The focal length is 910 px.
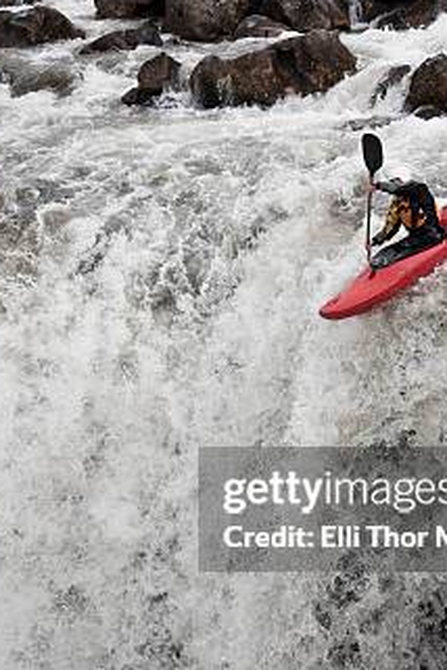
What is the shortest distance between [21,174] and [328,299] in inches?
170

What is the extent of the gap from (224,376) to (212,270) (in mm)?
1086

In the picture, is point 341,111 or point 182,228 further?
point 341,111

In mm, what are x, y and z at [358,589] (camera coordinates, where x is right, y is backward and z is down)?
(963, -6511, 1810)

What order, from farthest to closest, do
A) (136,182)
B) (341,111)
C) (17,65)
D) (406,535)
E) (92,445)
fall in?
1. (17,65)
2. (341,111)
3. (136,182)
4. (92,445)
5. (406,535)

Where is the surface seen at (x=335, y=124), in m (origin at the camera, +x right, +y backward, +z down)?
(1.37, -11.00, -2.59)

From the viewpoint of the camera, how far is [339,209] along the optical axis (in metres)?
8.63

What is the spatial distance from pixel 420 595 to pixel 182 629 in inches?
74.1

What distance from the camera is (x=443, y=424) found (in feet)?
21.3

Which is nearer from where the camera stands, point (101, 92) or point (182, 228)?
point (182, 228)

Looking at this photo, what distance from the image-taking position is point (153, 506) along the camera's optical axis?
7.44 meters

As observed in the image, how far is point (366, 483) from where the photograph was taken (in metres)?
6.67

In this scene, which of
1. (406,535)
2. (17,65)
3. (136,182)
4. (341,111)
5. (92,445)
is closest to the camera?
(406,535)

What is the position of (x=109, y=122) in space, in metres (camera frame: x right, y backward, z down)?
(-1.47, -11.89, -2.77)

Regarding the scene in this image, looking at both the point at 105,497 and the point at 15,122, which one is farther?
the point at 15,122

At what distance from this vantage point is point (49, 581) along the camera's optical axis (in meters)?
7.47

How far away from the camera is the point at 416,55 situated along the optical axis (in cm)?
1277

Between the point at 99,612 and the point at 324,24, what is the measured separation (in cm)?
1047

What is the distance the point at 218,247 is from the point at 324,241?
98 cm

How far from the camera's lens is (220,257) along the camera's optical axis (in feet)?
27.1

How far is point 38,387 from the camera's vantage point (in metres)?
7.90

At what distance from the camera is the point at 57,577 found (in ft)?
24.5

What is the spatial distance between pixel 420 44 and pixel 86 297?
25.2 feet
